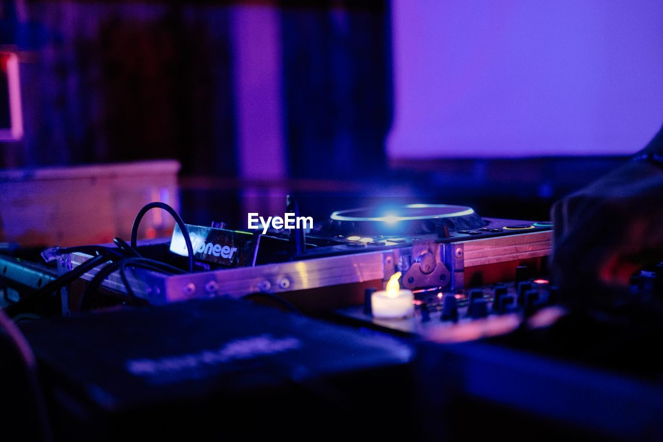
- Is the circular turntable platter or the led tea light candle the nearer one?
- Comparing the circular turntable platter with the led tea light candle, the nearer to the camera is the led tea light candle.
- Is distance camera to the spot at pixel (423, 255) smaller than 20 in?
- No.
- Say the depth of the spot at pixel (604, 215). (in inches) Round it.
- From the look of it, the spot at pixel (604, 215) is 33 in from the camera.
- What's the straight distance from the led tea light candle at pixel (392, 300) over to the circular turntable platter at pixel (403, 219), in inches? Round it.
- A string stretched from the led tea light candle at pixel (392, 300) to the circular turntable platter at pixel (403, 219) would measure 8 in.
- Q: distance between the spot at pixel (604, 215) and the spot at pixel (553, 334), in inches? Round it.
- The distance of the spot at pixel (604, 215) from the spot at pixel (553, 334) is about 5 in.
- the depth at the spot at pixel (566, 342), in inches? Round it.
- From the lens, the spot at pixel (566, 342) is about 31 in away.
- How far back from the lens is the spot at pixel (553, 334), in inches? Round it.
- From the lens, the spot at pixel (553, 334) is about 31 in away.
